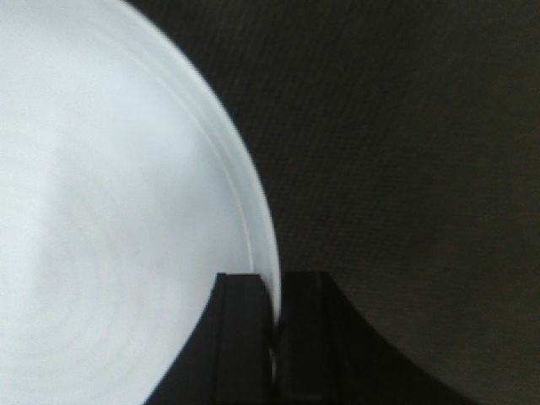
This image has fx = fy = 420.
Point (494, 361) further away than point (14, 267)? Answer yes or no.
Answer: Yes
Is point (341, 123) in excess of 320mm from the lens? Answer yes or no.
Answer: No
Give the depth of point (396, 279) relative to the camera.
Answer: Depth: 148mm.
Measure point (341, 123) to point (494, 361), straight line.
Answer: It's about 105mm.
how far away is point (296, 214) from the camera in this shot
Answer: About 138mm from the camera.
